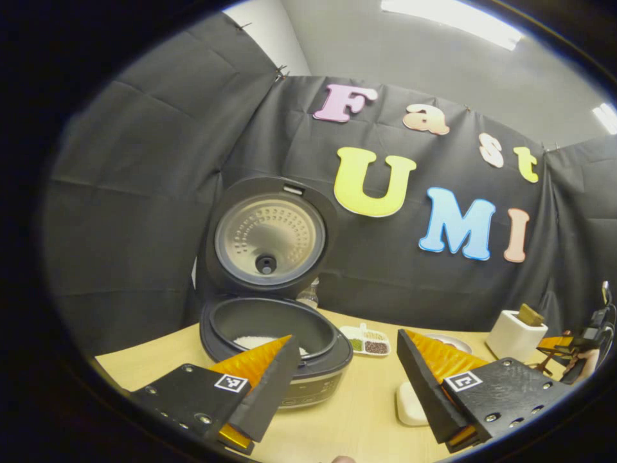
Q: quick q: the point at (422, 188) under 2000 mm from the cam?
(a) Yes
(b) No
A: a
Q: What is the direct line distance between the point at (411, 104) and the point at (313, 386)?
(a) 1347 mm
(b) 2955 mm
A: a
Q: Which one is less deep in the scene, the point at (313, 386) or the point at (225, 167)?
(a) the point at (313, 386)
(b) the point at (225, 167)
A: a
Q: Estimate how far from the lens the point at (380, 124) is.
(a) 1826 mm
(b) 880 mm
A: b
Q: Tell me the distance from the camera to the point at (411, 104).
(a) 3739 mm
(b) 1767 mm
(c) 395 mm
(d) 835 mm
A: d
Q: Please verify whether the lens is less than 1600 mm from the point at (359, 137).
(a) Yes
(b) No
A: a
